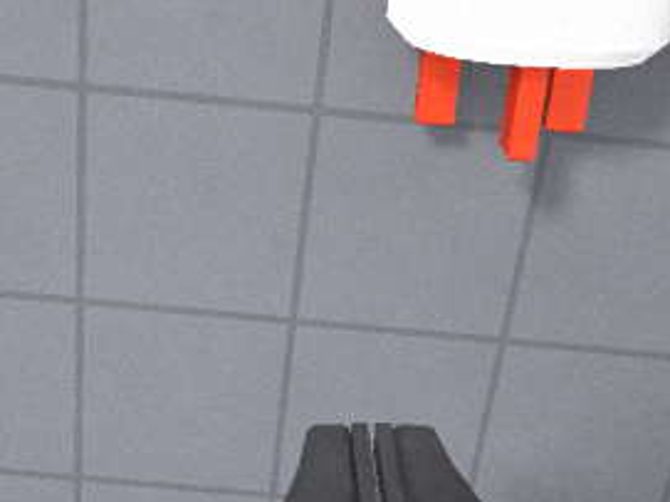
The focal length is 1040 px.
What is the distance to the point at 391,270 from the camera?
20.3 cm

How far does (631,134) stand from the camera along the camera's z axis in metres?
0.194

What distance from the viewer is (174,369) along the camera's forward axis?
0.686 feet

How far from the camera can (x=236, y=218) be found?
0.198 m

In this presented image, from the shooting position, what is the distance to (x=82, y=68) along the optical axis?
0.186 m

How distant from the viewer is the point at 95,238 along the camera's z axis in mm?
198

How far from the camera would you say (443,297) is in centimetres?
20.5

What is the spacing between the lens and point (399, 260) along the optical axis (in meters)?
0.202

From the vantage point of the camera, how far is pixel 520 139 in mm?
162

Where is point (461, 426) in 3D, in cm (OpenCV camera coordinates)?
(2.6, 3.7, 21.6)
